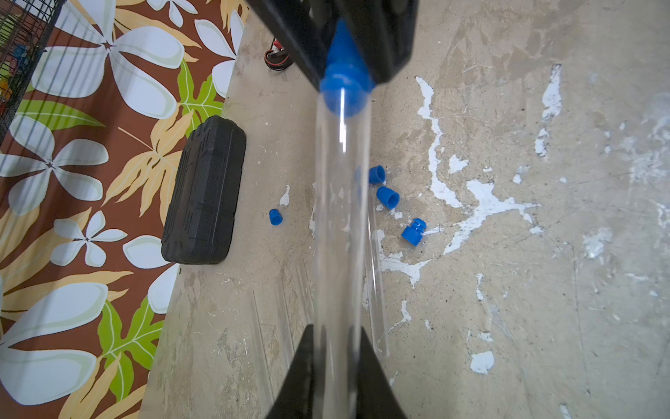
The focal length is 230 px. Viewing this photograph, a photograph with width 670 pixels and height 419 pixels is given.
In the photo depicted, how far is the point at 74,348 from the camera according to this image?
16.43 inches

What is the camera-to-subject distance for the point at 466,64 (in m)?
0.221

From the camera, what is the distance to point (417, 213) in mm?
216

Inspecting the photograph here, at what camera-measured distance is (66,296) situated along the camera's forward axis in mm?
410

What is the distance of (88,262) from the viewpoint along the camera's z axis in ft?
1.412

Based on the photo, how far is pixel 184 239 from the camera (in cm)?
36.8

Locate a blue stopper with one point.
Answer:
(343, 90)

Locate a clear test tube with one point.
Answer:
(341,218)

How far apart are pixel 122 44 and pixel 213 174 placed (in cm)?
33.4

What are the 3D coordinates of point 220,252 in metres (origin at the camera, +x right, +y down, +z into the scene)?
(-0.187, 0.070, 0.388)

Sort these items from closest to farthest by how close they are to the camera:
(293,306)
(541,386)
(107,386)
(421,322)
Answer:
(541,386) → (421,322) → (293,306) → (107,386)

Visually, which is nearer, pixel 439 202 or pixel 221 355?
pixel 439 202

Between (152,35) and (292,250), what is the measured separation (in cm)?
54.9

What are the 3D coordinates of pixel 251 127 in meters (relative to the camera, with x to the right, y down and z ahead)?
(-0.163, -0.147, 0.466)

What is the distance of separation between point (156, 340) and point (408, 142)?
24.80 inches

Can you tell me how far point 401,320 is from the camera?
0.203 m

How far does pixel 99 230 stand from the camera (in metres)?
0.441

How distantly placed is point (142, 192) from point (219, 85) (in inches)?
12.08

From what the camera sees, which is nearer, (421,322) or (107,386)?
(421,322)
